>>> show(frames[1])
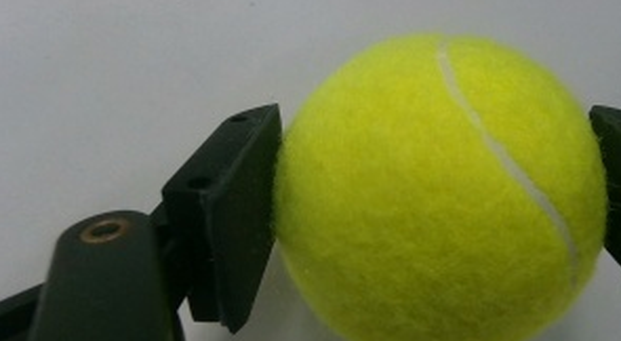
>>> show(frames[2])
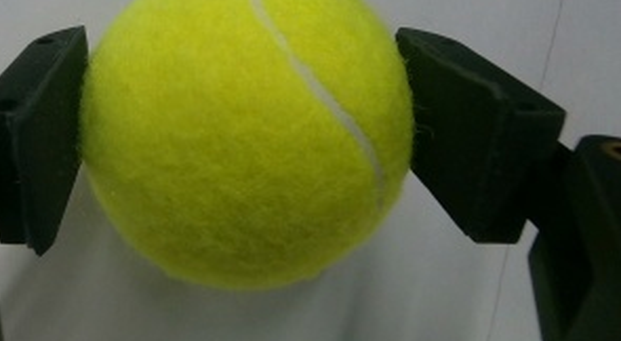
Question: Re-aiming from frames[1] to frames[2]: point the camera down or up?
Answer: down

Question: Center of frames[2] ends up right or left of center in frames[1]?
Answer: right

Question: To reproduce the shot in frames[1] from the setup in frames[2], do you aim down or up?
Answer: up

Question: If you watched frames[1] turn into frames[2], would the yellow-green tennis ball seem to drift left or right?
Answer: left

